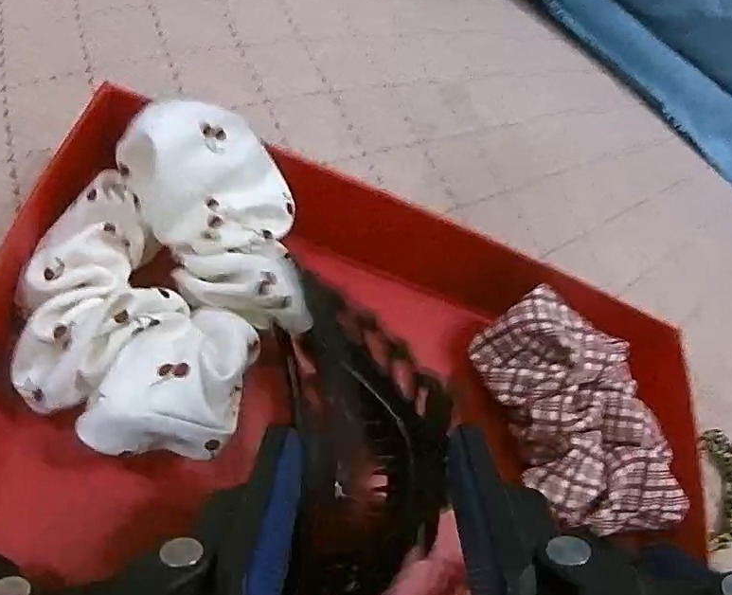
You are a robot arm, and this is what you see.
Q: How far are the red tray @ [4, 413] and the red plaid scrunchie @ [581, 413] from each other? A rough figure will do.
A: ~17 cm.
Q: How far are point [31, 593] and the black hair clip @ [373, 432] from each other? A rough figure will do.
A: ~8 cm.
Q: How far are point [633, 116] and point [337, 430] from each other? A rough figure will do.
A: ~37 cm.
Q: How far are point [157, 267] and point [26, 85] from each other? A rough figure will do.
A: ~11 cm.
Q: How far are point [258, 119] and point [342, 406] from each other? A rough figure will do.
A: ~14 cm.
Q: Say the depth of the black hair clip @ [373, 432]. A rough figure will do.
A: ~12 cm.
